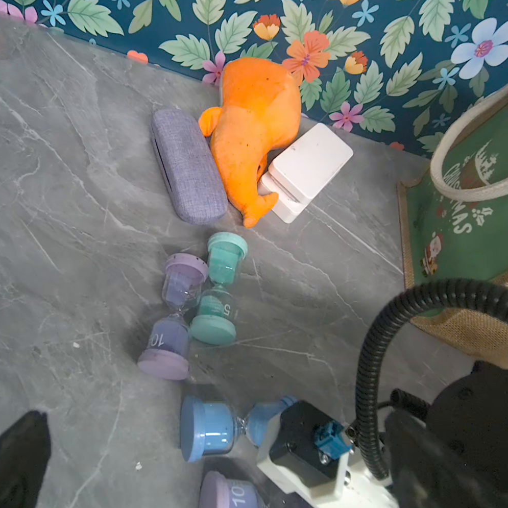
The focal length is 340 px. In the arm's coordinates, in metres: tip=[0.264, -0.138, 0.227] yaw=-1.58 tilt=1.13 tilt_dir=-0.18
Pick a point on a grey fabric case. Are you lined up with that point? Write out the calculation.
Grey fabric case: pixel (192, 178)
Where the gripper would land if it went straight down: (122, 473)
Gap right in the image: about 0.027 m
Gap up in the image: about 0.254 m
Image right, in the arm's axes = (cos(yaw), sin(yaw)) = (cos(-1.58), sin(-1.58)) = (-0.009, -1.000)
Image up, in the arm's axes = (-sin(yaw), cos(yaw)) = (1.000, -0.009)
Move = gap right * image right + gap up * image up = 0.027 * (-0.009, -1.000) + 0.254 * (1.000, -0.009) = (0.254, -0.029) m
New position = tip + move = (0.264, -0.138) + (0.254, -0.029) = (0.518, -0.167) m
Length of the move = sqrt(0.254^2 + (-0.029)^2) = 0.256 m
Lined up (within 0.02 m)? 0.256 >= 0.02, so no
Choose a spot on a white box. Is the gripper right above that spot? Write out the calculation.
White box: pixel (315, 158)
Where the gripper would land if it went straight down: (122, 473)
Gap right in the image: about 0.182 m
Gap up in the image: about 0.322 m
Image right, in the arm's axes = (cos(yaw), sin(yaw)) = (cos(-1.58), sin(-1.58)) = (-0.009, -1.000)
Image up, in the arm's axes = (-sin(yaw), cos(yaw)) = (1.000, -0.009)
Move = gap right * image right + gap up * image up = 0.182 * (-0.009, -1.000) + 0.322 * (1.000, -0.009) = (0.320, -0.185) m
New position = tip + move = (0.264, -0.138) + (0.320, -0.185) = (0.584, -0.323) m
Length of the move = sqrt(0.320^2 + (-0.185)^2) = 0.370 m
Lined up (within 0.02 m)? 0.370 >= 0.02, so no
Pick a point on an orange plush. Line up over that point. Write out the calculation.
Orange plush: pixel (254, 125)
Where the gripper would land if it went straight down: (122, 473)
Gap right in the image: about 0.091 m
Gap up in the image: about 0.330 m
Image right, in the arm's axes = (cos(yaw), sin(yaw)) = (cos(-1.58), sin(-1.58)) = (-0.009, -1.000)
Image up, in the arm's axes = (-sin(yaw), cos(yaw)) = (1.000, -0.009)
Move = gap right * image right + gap up * image up = 0.091 * (-0.009, -1.000) + 0.330 * (1.000, -0.009) = (0.329, -0.094) m
New position = tip + move = (0.264, -0.138) + (0.329, -0.094) = (0.593, -0.232) m
Length of the move = sqrt(0.329^2 + (-0.094)^2) = 0.342 m
Lined up to begin with (within 0.02 m)? 0.342 >= 0.02, so no
